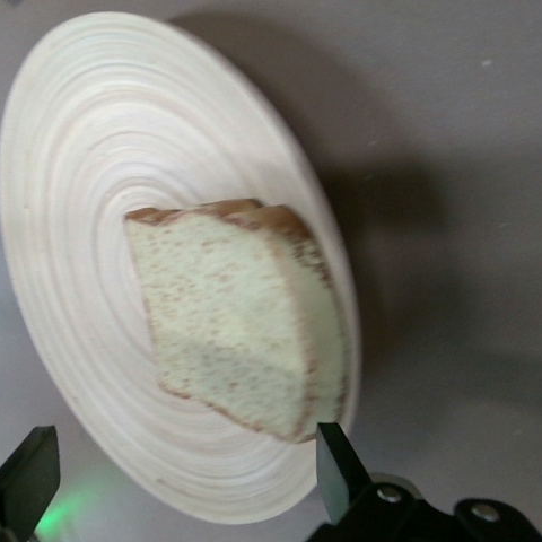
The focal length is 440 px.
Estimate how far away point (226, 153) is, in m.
0.198
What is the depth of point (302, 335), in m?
0.165
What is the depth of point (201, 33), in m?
0.225
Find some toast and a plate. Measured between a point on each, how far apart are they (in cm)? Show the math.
Toast: pixel (229, 328), depth ~ 20.3 cm
Plate: pixel (102, 148), depth ~ 27.0 cm
Gap in the image plane ~ 12.8 cm
Depth gap = 27.0 - 20.3 = 6.7 cm
Straight-line distance = sqrt(gap in the image plane**2 + depth gap**2) = sqrt(12.8**2 + 6.7**2) = 14.4 cm
